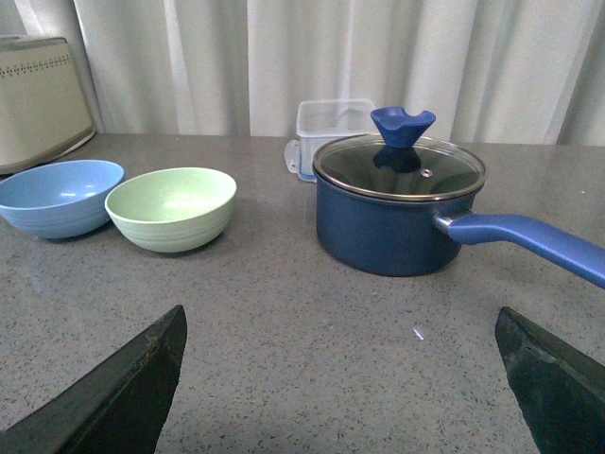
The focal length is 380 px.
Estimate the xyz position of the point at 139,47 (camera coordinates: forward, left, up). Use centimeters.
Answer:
(68.7, 30.1, 33.9)

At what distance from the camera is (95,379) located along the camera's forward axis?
7.1cm

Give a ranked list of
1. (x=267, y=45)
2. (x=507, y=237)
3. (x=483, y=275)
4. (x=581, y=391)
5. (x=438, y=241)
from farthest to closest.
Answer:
1. (x=267, y=45)
2. (x=483, y=275)
3. (x=438, y=241)
4. (x=507, y=237)
5. (x=581, y=391)

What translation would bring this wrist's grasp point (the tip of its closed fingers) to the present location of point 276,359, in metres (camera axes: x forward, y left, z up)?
(0.175, 0.027, -0.071)

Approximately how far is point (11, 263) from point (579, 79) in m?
0.904

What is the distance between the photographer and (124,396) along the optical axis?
71mm

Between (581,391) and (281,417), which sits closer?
(581,391)

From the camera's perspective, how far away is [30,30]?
67.1 cm

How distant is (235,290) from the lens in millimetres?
342

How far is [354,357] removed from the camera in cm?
27.6

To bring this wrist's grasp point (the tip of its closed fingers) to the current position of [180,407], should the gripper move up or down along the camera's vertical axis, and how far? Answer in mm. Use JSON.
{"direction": "down", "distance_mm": 92}

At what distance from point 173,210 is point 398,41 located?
0.492 metres

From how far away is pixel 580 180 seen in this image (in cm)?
56.7

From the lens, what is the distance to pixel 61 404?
0.212ft

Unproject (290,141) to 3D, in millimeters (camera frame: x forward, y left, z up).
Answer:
(675, 22, 161)

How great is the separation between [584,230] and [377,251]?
288 mm

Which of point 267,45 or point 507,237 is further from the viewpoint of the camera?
point 267,45

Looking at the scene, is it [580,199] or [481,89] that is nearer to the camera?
[580,199]

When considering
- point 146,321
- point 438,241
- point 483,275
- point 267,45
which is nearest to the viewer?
point 146,321

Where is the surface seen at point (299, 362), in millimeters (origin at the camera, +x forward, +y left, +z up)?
(273, 3, -95)

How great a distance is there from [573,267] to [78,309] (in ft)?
1.220

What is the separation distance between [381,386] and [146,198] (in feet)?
1.068

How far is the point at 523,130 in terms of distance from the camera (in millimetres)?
703

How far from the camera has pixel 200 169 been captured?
1.476ft

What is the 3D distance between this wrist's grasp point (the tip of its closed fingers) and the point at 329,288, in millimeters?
247

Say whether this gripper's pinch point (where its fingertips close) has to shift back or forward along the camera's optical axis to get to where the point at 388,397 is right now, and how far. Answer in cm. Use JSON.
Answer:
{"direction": "forward", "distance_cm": 14.7}
